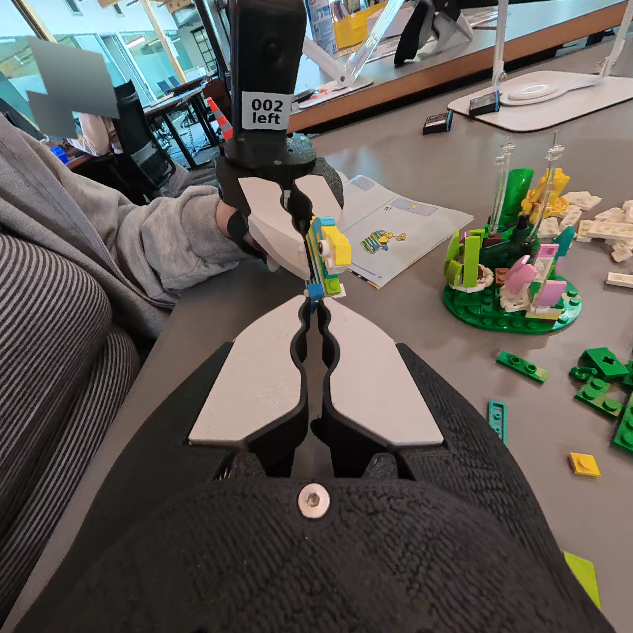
Q1. Less than 4000 mm between the lens and pixel [119, 139]?
A1. yes

Q2. Estimate the camera's range to pixel [296, 173]. Measure in mm.
A2. 207 mm

Q3. How far would I have to move to get from pixel [147, 294] to pixel [119, 139] in a straight line, in mm?
A3. 2360 mm

Q4. For my depth test, please say which of pixel [376, 261] and pixel [147, 294] is the farther object.
A4. pixel [147, 294]

Q5. Tell me the distance from the viewpoint to pixel [161, 163]. Measure in mm.
A5. 2431 mm

Q6. I'd like to know which is nearer the camera: pixel [9, 134] or pixel [607, 82].
A6. pixel [9, 134]

